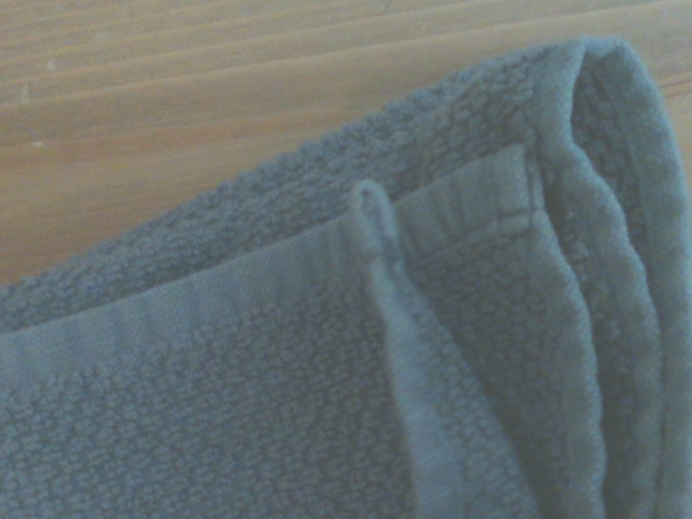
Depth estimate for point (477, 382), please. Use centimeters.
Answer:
20.3 centimeters
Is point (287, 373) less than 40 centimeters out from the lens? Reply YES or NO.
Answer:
YES
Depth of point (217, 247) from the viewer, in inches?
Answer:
8.5 inches
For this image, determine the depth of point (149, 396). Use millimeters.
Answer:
211 millimeters
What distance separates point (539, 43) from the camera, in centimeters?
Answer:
21.6 centimeters
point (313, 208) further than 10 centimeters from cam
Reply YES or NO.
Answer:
YES
